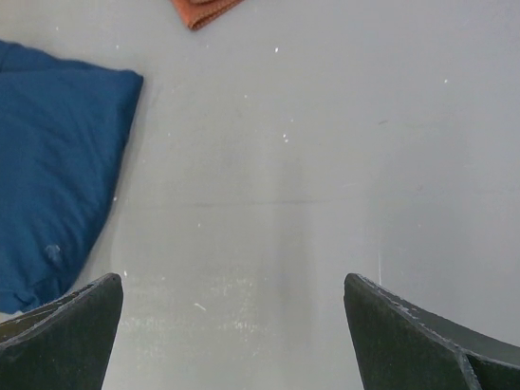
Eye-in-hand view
In 3D, how far are the fingertips from the blue cloth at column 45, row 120?
=> I estimate 293 mm.
